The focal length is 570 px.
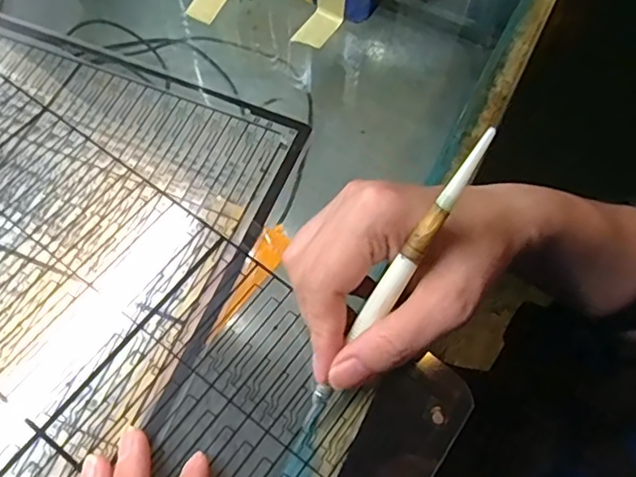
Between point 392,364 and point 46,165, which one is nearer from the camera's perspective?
point 392,364

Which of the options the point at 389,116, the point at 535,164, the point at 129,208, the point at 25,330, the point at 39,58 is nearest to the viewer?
the point at 25,330

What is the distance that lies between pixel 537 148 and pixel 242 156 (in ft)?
4.487

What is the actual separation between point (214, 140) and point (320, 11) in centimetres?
12.6

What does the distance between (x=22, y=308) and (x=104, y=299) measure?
1.54 inches

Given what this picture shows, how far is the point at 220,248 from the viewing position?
0.957 ft

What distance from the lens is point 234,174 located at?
0.312 meters

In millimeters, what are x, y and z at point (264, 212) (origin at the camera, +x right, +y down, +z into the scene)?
(-29, -14, 303)

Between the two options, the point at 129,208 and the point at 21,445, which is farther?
the point at 129,208

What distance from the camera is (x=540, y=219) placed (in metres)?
0.268

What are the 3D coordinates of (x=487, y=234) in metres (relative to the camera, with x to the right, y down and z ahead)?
(0.074, -0.002, 0.247)

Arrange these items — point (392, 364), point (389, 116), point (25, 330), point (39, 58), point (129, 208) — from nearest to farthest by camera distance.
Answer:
1. point (392, 364)
2. point (25, 330)
3. point (129, 208)
4. point (39, 58)
5. point (389, 116)

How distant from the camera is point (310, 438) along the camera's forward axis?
0.837ft

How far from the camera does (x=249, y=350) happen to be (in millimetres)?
271

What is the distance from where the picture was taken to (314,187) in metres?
0.549

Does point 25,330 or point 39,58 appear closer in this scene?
point 25,330

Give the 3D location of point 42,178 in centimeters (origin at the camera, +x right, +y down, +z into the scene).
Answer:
(-15.0, -3.2, 30.8)

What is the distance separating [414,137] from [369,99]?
0.060 m

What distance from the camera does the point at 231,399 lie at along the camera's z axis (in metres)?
0.261

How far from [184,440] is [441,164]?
8.08 inches

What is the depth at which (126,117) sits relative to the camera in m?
0.328

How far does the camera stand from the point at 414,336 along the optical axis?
9.01 inches
